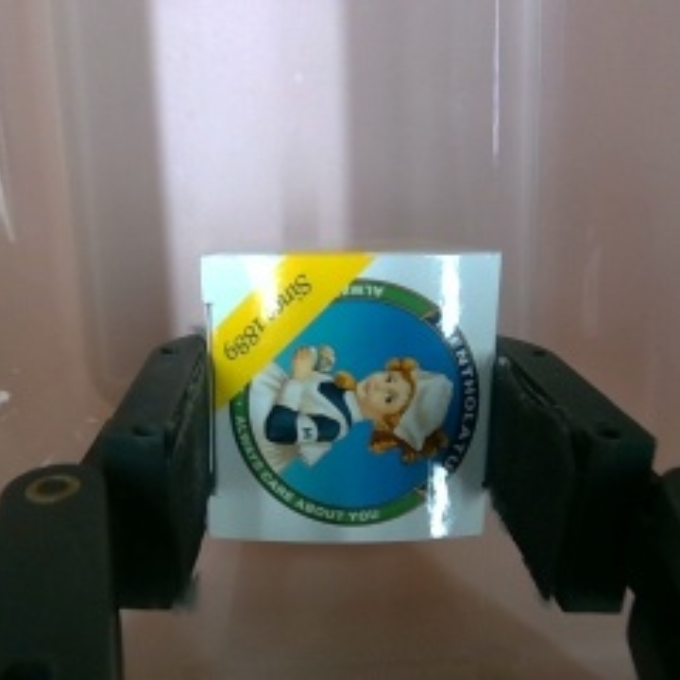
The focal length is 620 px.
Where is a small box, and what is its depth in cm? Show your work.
Position in the image: (352, 332)
Opposite edges: (351, 253), (351, 539)
Size in the image = 539 − 253 = 286 px
Real size ≈ 4.5 cm
Depth = focal length × real size ÷ size in the image = 620 × 4.5 ÷ 286 = 9.8 cm
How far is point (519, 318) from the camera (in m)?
0.19
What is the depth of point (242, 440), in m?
0.10
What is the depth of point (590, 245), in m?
0.19
